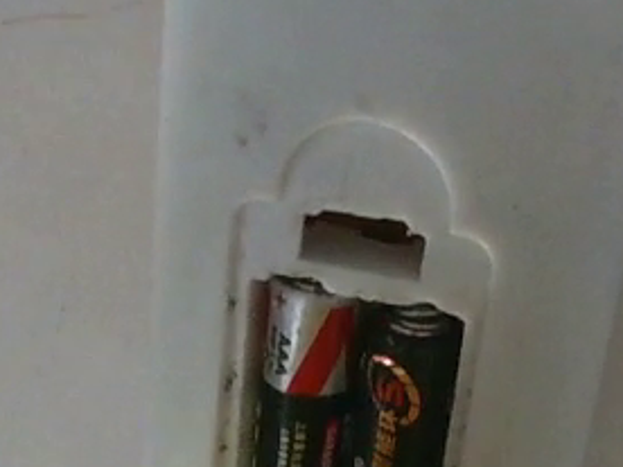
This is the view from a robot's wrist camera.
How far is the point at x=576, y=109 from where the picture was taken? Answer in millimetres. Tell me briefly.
75 mm from the camera.
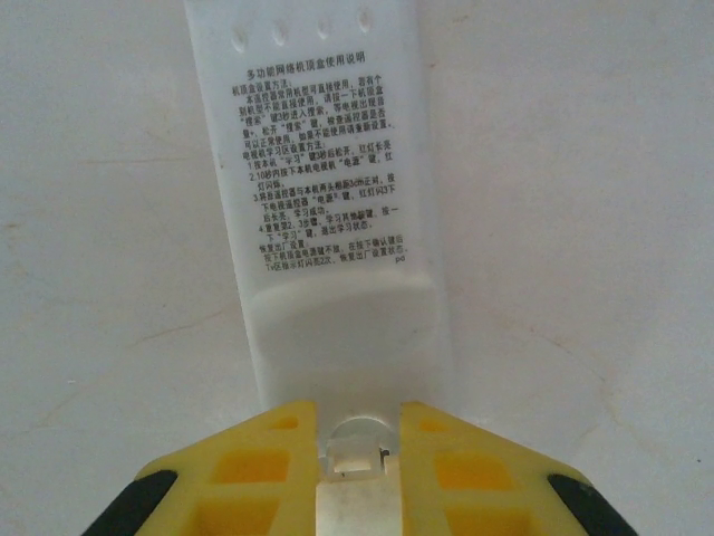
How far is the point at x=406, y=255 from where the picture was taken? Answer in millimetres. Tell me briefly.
95 mm from the camera.
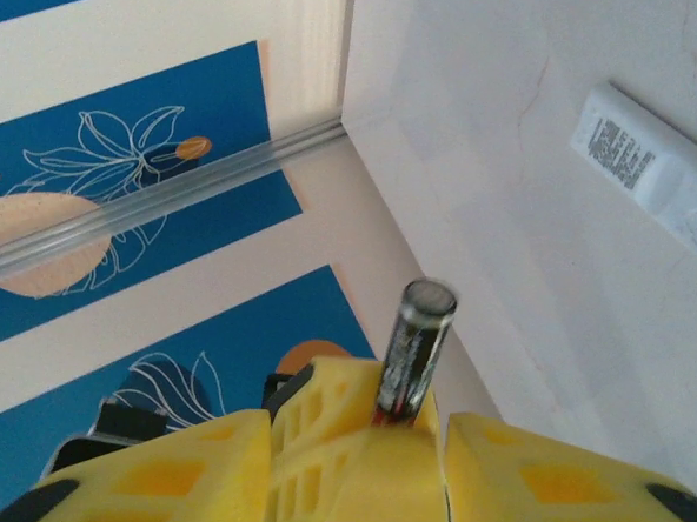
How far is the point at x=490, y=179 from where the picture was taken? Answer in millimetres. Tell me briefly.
471 mm from the camera.
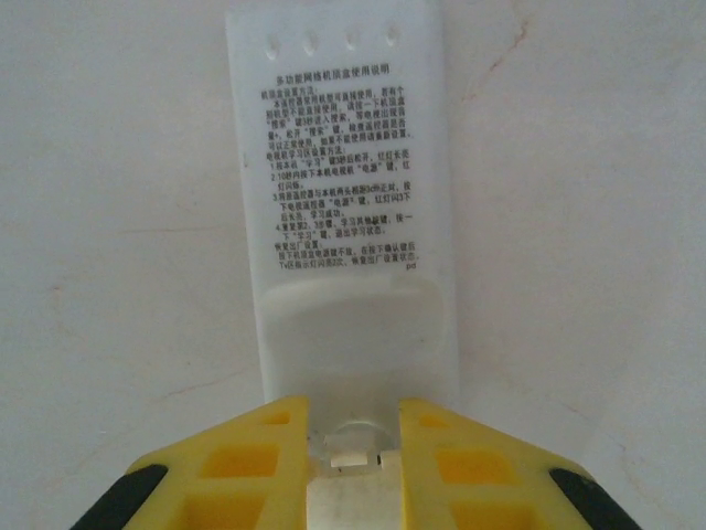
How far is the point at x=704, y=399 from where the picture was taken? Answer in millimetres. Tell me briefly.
112 mm from the camera.
